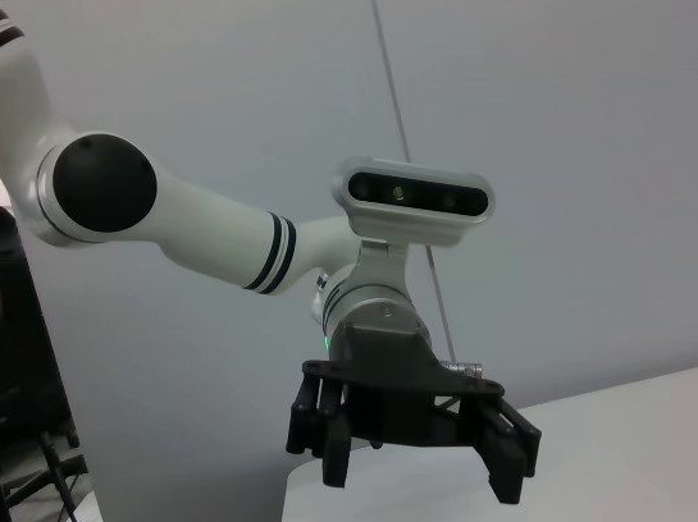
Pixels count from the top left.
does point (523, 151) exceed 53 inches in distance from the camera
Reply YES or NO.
NO
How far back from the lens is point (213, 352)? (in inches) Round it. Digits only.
36
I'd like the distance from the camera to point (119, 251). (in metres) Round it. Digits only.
0.90
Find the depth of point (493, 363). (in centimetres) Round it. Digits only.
92
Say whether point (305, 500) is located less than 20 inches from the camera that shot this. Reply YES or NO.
NO
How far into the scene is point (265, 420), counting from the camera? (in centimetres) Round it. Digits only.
93
